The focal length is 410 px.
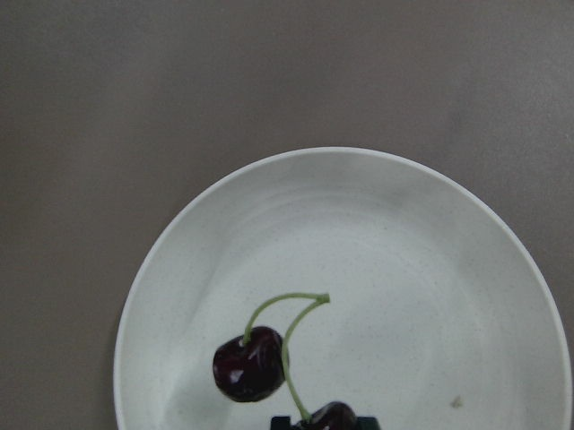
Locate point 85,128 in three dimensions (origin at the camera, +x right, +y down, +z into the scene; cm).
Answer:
(-12.1, -5.1, 24.9)

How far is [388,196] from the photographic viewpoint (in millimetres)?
210

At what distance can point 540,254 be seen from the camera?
212 millimetres

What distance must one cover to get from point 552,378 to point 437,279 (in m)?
0.06

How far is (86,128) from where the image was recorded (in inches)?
9.79

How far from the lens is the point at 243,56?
0.25m

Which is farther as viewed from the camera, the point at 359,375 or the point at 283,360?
the point at 359,375

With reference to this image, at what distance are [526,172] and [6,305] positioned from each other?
0.29 metres

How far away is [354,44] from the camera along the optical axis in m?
0.25

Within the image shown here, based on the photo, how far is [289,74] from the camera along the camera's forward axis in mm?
247

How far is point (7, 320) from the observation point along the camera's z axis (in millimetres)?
224

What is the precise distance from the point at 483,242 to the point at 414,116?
0.268 ft

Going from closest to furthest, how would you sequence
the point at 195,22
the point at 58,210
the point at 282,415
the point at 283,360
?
1. the point at 283,360
2. the point at 282,415
3. the point at 58,210
4. the point at 195,22

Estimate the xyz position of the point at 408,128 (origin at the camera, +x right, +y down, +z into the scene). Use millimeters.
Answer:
(68, -48, 234)

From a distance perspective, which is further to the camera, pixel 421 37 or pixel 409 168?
pixel 421 37

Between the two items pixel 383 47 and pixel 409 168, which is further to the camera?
pixel 383 47

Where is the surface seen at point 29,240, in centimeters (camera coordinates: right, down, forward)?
(-14.6, 1.5, 23.4)

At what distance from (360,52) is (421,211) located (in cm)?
10.6

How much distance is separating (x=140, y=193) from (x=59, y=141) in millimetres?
62

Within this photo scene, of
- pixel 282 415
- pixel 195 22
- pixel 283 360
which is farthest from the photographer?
pixel 195 22

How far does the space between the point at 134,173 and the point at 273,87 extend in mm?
95

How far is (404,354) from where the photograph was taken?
203 millimetres

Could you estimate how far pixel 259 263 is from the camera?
216mm
